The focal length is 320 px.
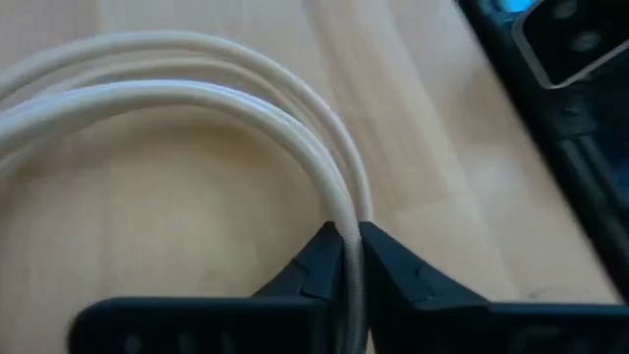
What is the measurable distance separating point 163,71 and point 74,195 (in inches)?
2.30

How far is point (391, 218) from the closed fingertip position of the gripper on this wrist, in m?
0.026

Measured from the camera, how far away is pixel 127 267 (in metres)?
0.104

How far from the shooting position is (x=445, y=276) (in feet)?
0.221

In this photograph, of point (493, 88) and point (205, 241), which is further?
point (493, 88)

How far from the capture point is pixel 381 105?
0.146 metres

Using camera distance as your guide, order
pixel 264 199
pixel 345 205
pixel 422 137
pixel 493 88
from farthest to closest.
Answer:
pixel 493 88
pixel 422 137
pixel 264 199
pixel 345 205

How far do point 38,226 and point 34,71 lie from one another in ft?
0.195

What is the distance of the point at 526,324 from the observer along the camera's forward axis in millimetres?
35

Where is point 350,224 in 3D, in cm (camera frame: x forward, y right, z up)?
(9.5, 1.0, -1.3)

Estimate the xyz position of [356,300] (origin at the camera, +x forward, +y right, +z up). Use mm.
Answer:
(89, 11, -34)

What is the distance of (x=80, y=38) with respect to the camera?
13.3 cm

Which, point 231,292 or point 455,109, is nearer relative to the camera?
point 231,292

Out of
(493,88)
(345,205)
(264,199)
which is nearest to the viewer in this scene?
(345,205)

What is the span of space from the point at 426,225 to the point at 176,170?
9.9cm

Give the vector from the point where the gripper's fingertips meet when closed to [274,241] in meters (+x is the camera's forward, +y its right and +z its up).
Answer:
(0.006, -0.026, -0.003)

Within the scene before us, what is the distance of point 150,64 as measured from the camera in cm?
12.9

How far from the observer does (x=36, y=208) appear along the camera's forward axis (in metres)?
0.106

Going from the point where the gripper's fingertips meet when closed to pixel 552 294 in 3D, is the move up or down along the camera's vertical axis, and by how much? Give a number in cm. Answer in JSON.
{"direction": "down", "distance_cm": 2.7}

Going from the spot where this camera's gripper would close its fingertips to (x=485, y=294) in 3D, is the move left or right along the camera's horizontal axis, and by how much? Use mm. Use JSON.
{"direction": "right", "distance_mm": 54}

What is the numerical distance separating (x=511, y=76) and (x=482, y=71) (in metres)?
0.015

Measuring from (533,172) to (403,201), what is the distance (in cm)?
7.0

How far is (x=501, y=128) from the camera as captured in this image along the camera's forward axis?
0.510 ft

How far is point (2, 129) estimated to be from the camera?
9.6cm

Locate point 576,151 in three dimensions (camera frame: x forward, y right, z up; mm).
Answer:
(150, 123, 13)

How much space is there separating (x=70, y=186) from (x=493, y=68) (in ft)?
0.654

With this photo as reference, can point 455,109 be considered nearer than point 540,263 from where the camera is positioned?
No
